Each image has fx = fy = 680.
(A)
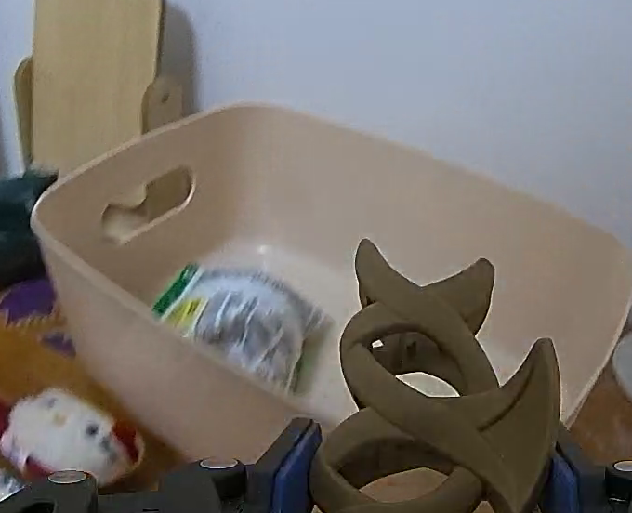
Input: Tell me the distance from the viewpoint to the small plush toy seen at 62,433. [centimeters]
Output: about 31.6 cm
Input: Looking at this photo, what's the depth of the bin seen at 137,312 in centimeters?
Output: about 26.5 cm
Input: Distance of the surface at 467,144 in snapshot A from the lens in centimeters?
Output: about 44.4 cm
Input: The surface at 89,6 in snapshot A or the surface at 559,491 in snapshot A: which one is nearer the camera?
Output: the surface at 559,491 in snapshot A
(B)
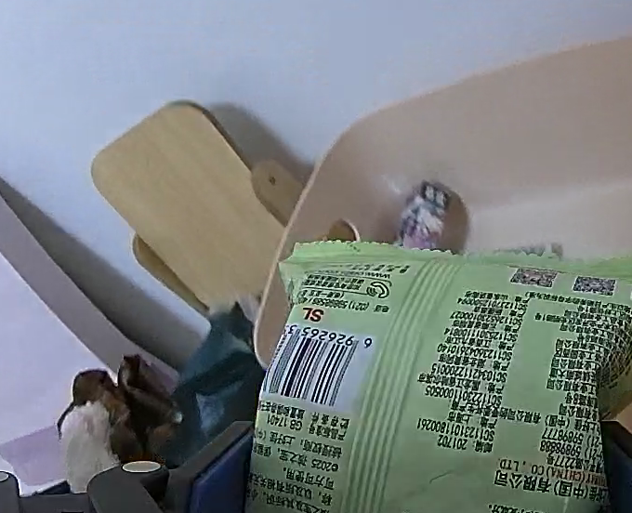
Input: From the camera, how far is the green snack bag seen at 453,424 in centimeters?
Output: about 11.1 cm
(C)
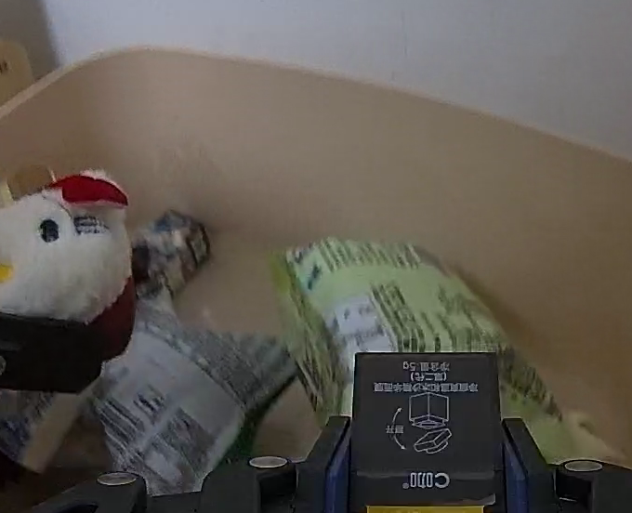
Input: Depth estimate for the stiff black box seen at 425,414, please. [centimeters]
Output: about 12.7 cm
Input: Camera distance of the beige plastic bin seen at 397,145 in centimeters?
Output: about 27.9 cm
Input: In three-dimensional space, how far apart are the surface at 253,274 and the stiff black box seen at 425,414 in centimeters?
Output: about 23.4 cm
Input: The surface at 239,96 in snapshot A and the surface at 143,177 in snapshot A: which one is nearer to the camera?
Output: the surface at 143,177 in snapshot A
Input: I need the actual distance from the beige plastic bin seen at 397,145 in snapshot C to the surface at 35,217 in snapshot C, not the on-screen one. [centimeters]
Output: about 15.1 cm
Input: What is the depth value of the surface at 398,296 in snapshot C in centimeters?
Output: about 21.9 cm
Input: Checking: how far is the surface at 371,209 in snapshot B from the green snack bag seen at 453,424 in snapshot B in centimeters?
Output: about 39.1 cm
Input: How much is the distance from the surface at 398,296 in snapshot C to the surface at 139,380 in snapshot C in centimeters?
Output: about 9.9 cm
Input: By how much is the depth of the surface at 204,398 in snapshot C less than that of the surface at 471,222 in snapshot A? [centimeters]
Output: 14.7 cm
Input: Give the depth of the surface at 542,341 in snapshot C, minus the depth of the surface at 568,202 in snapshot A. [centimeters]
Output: -13.4 cm
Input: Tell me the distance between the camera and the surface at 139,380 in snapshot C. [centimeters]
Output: about 24.4 cm
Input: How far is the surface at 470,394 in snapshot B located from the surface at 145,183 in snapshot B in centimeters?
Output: about 46.8 cm
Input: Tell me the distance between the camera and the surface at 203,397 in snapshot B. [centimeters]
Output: about 51.4 cm
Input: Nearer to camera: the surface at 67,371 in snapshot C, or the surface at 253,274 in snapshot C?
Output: the surface at 67,371 in snapshot C
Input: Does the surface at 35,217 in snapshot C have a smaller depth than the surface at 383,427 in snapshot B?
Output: nope
